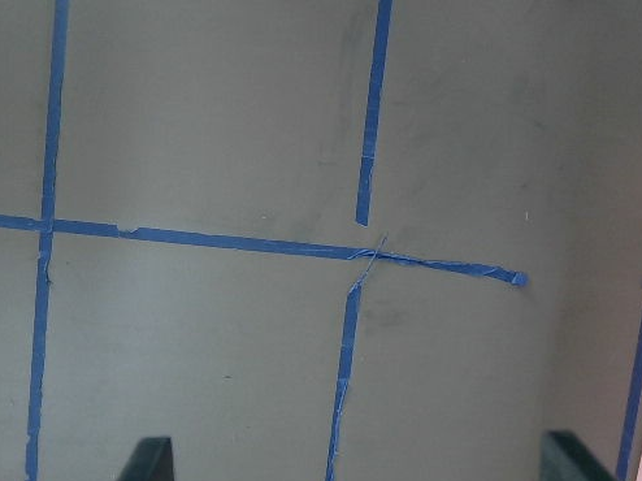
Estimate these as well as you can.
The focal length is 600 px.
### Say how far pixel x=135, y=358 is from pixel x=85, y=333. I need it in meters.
Best guess: 0.044 meters.

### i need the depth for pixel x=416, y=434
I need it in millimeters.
Looks like 489 millimeters.

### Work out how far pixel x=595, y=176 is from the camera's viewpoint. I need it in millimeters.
About 470 millimeters from the camera.

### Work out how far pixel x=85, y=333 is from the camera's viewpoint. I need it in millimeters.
470 millimeters from the camera.

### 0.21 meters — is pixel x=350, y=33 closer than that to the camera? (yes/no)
no

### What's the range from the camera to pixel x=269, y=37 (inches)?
17.7 inches or so.

